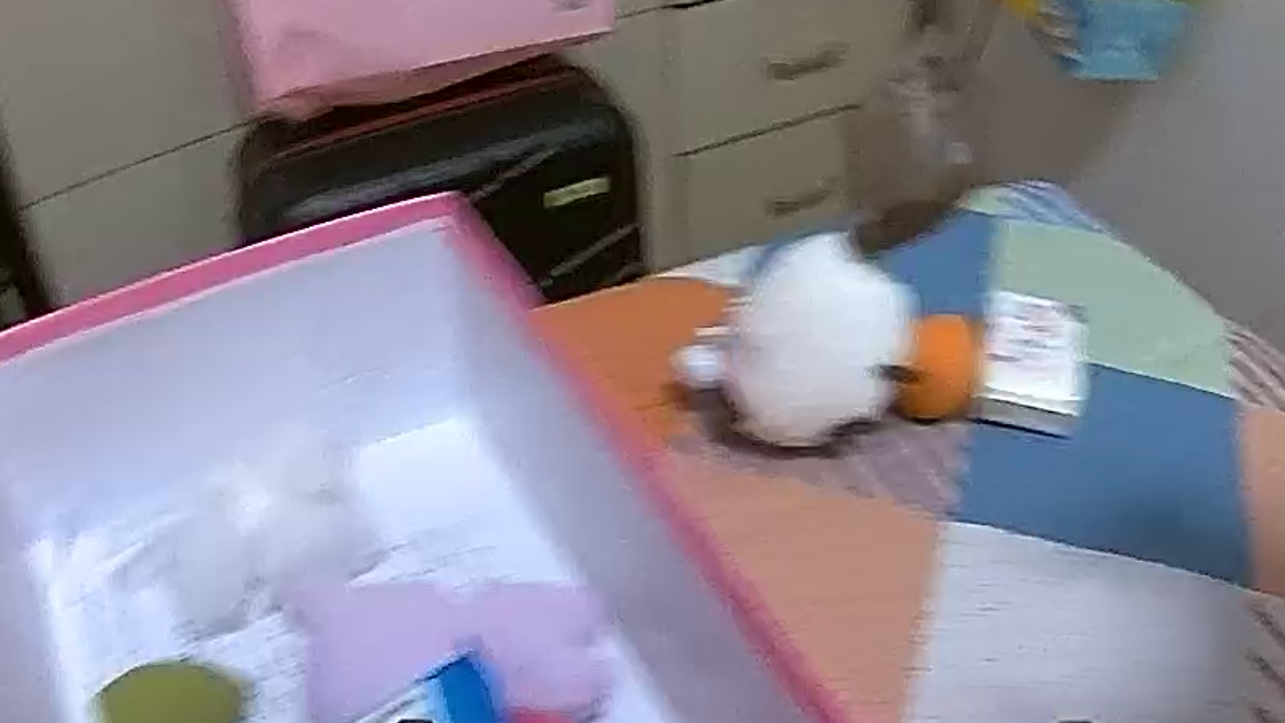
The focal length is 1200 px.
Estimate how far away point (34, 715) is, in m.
0.329
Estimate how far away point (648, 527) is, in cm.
34.3
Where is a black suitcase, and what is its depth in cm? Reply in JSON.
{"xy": [537, 140], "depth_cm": 98.1}
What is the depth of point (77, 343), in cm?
38.7
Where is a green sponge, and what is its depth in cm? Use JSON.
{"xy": [171, 720], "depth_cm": 34.1}
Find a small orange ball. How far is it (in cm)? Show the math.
Location: (946, 343)
Edges: (927, 421), (959, 315)
Span in pixels = √((959 − 927)² + (421 − 315)²) = 111 px
True span ≈ 4.8 cm
Depth = focal length × true span / span in pixels = 1200 × 4.8 / 111 = 51.9 cm
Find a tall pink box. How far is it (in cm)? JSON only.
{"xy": [384, 328], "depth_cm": 45.5}
